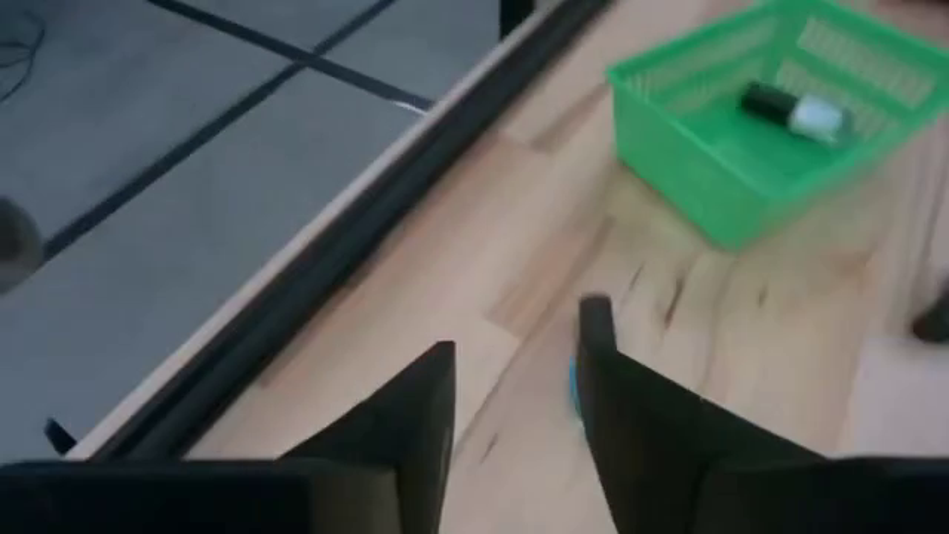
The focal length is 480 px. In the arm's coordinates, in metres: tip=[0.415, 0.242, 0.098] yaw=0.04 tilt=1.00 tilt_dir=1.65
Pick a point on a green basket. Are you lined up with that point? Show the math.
Green basket: pixel (739, 172)
Where the gripper would land if lowered vertically: (523, 476)
Offset right in the image ≈ 0.099 m
Offset up in the image ≈ 0.107 m
Image right, in the arm's axes = (cos(yaw), sin(yaw)) = (cos(0.04), sin(0.04)) = (0.999, 0.040)
Image up, in the arm's axes = (-sin(yaw), cos(yaw)) = (-0.040, 0.999)
Move = offset right × image right + offset up × image up = 0.099 × (0.999, 0.040) + 0.107 × (-0.040, 0.999) = (0.095, 0.111) m
Goal = tip + move = (0.415, 0.242) + (0.095, 0.111) = (0.510, 0.353) m
Length of the move = √(0.095² + 0.111²) = 0.146 m
Lined up (within 0.02 m)? 0.146 ≥ 0.02, so no
